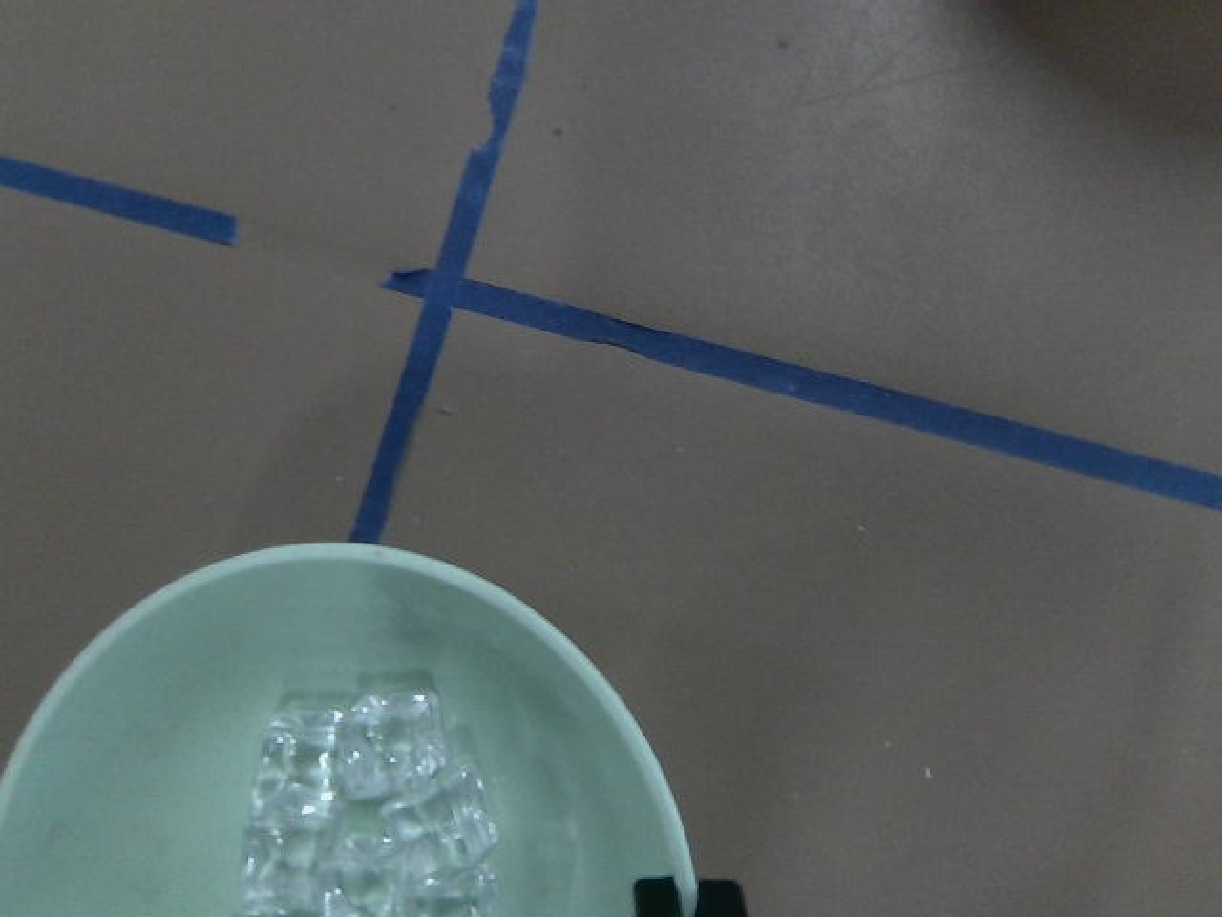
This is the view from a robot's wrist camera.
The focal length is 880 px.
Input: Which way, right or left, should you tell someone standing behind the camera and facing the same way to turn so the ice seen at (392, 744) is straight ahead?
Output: Left.
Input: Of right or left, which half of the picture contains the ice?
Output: Left.
